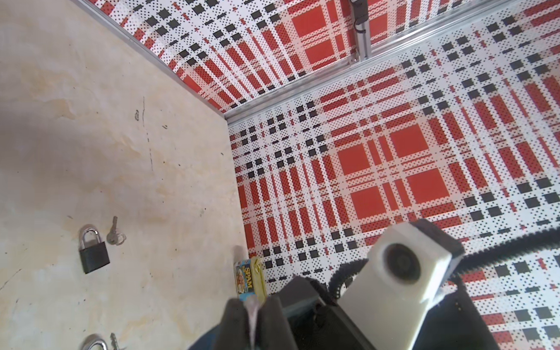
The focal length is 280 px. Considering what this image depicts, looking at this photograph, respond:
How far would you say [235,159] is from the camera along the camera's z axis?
0.91m

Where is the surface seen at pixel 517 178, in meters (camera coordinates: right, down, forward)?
(0.510, 0.005, 0.665)

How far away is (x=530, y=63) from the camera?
0.70 m

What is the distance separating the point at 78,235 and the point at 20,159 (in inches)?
4.20

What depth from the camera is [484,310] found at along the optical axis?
0.65 metres

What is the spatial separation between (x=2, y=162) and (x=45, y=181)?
0.05 m

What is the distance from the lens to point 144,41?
59.2cm

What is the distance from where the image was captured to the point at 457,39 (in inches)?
29.85

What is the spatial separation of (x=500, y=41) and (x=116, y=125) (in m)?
0.89

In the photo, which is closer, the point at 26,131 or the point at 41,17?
the point at 26,131

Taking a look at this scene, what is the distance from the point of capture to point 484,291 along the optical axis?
0.65m

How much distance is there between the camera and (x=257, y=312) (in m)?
0.09

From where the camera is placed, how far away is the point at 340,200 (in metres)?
0.78

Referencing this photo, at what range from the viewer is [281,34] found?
2.219ft

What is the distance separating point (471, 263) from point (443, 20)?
0.77 metres

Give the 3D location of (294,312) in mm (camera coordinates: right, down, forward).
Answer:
(7, 77, 176)

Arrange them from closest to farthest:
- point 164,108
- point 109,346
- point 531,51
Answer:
point 109,346 < point 164,108 < point 531,51

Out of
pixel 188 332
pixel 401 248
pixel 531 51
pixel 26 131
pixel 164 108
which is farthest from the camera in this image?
pixel 531 51

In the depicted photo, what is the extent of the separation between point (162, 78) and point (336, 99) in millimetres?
491

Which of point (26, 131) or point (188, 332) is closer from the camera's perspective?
point (26, 131)

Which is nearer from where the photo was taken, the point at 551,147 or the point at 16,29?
the point at 16,29

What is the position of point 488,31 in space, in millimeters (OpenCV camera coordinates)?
(517, -339, 738)

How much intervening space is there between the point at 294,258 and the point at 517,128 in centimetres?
59.5
